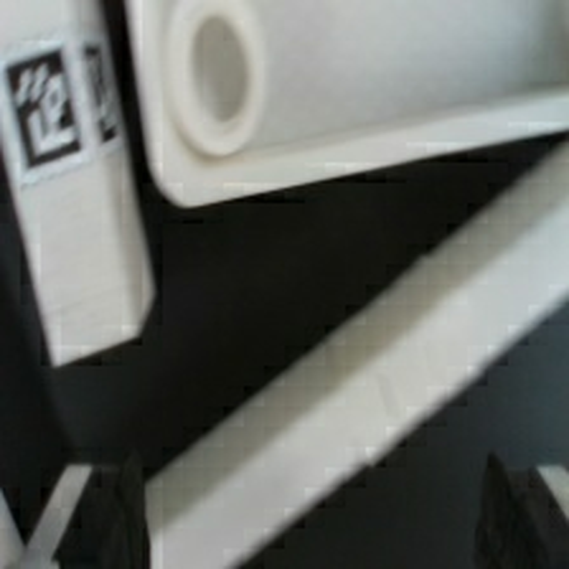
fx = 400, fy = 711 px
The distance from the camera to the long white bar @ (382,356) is 160mm.
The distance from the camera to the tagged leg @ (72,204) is 139mm.
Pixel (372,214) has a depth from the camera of 179mm.
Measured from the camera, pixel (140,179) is 168mm away.
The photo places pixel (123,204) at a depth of 153mm.
